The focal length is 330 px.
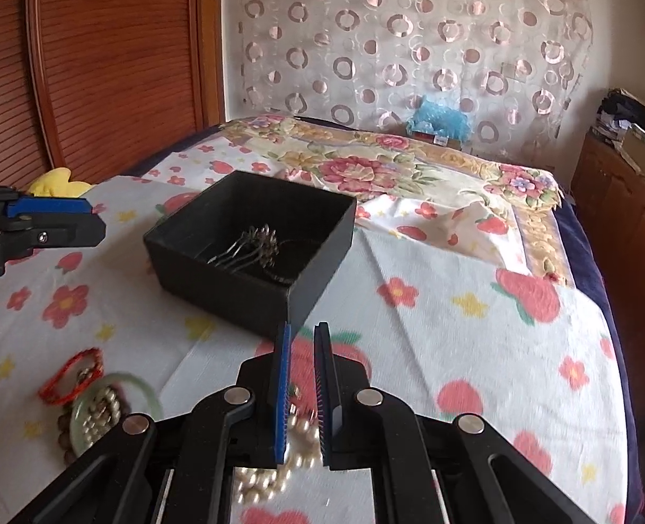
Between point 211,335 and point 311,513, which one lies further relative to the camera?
point 211,335

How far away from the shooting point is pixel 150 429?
0.203 ft

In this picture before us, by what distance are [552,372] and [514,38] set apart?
1.958 meters

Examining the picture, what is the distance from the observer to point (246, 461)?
64 mm

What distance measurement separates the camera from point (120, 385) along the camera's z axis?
0.598 ft

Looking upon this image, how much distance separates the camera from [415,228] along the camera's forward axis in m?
0.826

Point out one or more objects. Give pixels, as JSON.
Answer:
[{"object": "pearl strand", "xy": [269, 481]}]

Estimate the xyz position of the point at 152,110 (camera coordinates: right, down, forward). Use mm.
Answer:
(-610, -551, 978)

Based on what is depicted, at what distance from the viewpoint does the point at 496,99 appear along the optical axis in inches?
61.68

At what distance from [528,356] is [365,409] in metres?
0.214

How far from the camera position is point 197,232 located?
277mm

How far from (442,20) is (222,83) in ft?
5.165

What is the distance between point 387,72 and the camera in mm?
1716

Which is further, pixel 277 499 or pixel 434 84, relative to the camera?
pixel 434 84

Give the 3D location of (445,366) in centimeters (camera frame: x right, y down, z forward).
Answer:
(8.8, 7.5, 21.4)

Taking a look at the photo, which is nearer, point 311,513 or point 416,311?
point 311,513

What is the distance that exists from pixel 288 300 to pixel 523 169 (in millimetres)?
1330

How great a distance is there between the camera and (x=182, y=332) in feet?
0.736
